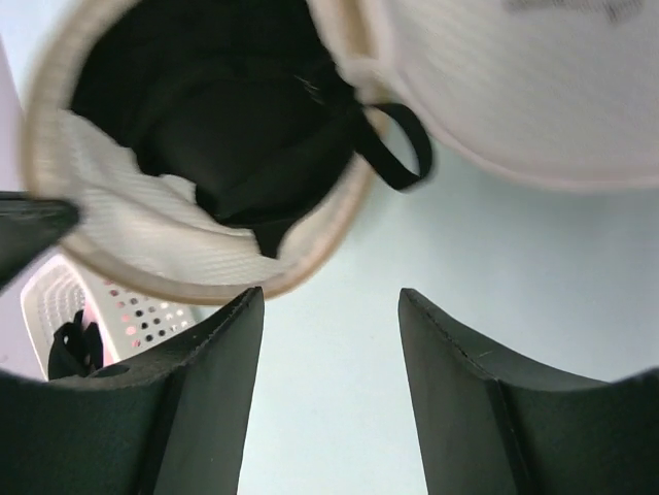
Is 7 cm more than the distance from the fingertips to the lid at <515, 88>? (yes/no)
No
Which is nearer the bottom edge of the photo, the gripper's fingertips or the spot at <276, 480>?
The spot at <276, 480>
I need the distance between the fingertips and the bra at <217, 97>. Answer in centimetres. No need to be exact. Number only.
10
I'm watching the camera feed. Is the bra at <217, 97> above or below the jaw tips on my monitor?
Above
